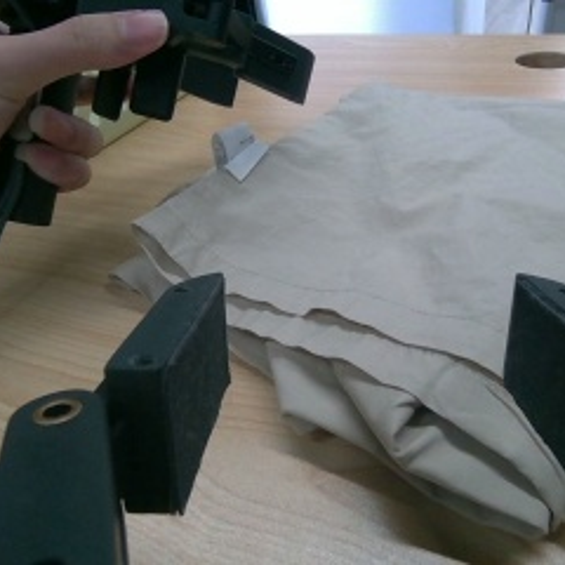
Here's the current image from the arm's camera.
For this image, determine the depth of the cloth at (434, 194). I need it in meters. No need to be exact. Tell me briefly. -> About 0.22 metres from the camera.
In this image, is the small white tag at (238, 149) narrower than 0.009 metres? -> Nope
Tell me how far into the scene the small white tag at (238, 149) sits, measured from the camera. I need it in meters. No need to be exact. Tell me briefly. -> Looks like 0.24 metres.
